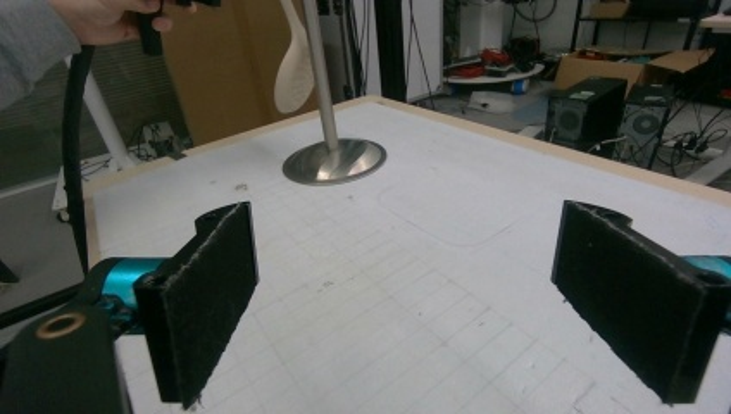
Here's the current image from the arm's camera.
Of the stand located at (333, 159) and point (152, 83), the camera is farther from point (152, 83).
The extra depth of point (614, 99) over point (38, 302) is 0.34 metres.
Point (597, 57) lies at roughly 2.49 metres from the camera.
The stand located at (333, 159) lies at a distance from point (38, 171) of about 2.88 metres.
